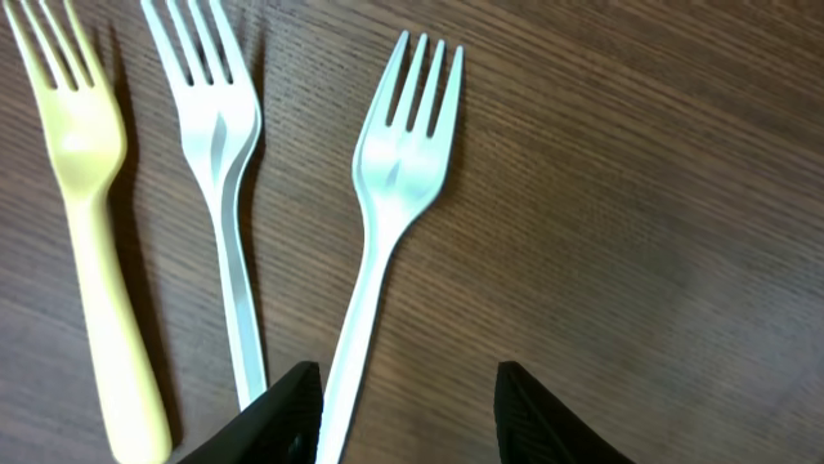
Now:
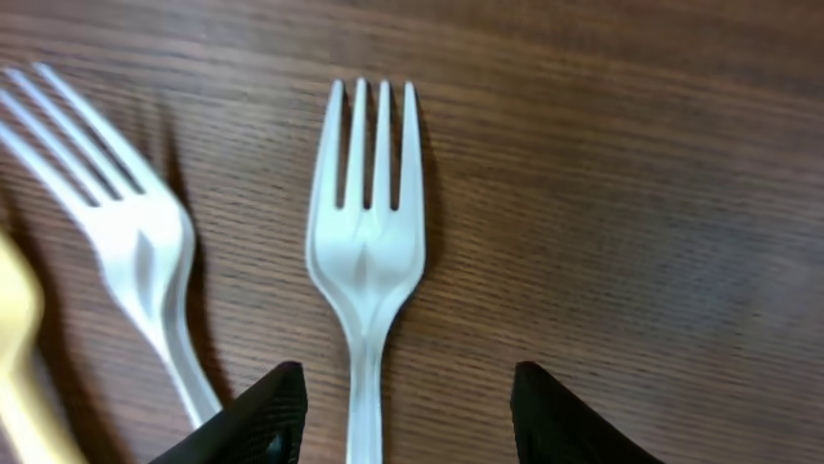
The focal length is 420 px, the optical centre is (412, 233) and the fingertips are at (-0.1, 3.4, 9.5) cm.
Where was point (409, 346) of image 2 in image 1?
[410, 260]
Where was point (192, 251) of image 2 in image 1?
[256, 143]
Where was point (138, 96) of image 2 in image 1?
[245, 7]
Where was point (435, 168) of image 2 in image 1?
[465, 118]
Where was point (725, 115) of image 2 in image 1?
[698, 128]
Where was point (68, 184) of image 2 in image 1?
[177, 63]
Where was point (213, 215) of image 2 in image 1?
[279, 116]
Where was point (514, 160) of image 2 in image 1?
[528, 127]
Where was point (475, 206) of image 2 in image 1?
[489, 156]
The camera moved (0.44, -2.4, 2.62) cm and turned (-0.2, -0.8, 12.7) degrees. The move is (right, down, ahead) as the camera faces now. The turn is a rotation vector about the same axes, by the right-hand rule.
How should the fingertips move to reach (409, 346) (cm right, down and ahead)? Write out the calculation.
Same point in image 1: (410, 260)
Lens distortion: small
Corrected for the turn = (410, 260) rotated by (0.2, 0.8, -12.7) degrees = (422, 258)
Shift in y = 258 - 346 = -88 px
Pixels from centre = 258 - 233 = 25 px
Depth = (focal length × move down - pixels from centre × move ahead) / shift = (420 × (-2.4) - 25 × 2.62) / (-88) = (-1008 - 65.5) / (-88) = -1073.5 / (-88) = 12.2 cm
Right of the camera = (x - centre x) × depth / focal length = (409 - 412) × 12.2 / 420 = -0.1 cm
Down from the camera = (y - centre y) × depth / focal length = (346 - 233) × 12.2 / 420 = 3.3 cm
Offset = (right, down, depth) - fingertips = (-0.1, 3.3, 12.2) - (-0.1, 3.4, 9.5) = (0.0, -0.1, 2.7) cm
Between the fingers? no
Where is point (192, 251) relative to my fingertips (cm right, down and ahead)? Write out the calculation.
Same point in image 1: (256, 143)
Lens distortion: small
Corrected for the turn = (256, 143) rotated by (0.2, 0.8, -12.7) degrees = (246, 178)
Shift in y = 178 - 251 = -73 px
Pixels from centre = 178 - 233 = -55 px
Depth = (focal length × move down - pixels from centre × move ahead) / shift = (420 × (-2.4) - (-55) × 2.62) / (-73) = (-1008 - (-144.1)) / (-73) = -863.9 / (-73) = 11.8 cm
Right of the camera = (x - centre x) × depth / focal length = (192 - 412) × 11.8 / 420 = -6.2 cm
Down from the camera = (y - centre y) × depth / focal length = (251 - 233) × 11.8 / 420 = 0.5 cm
Offset = (right, down, depth) - fingertips = (-6.2, 0.5, 11.8) - (-0.1, 3.4, 9.5) = (-6.1, -2.9, 2.3) cm
Between the fingers? no
